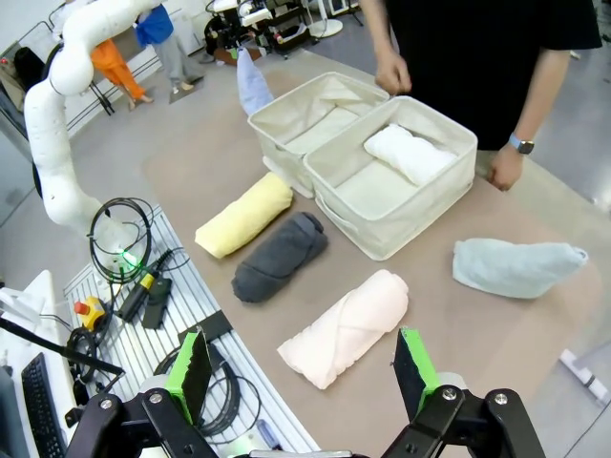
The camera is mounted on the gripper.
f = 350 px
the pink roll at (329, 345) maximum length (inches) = 8.7
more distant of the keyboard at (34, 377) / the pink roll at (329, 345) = keyboard
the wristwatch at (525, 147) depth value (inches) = 25.2
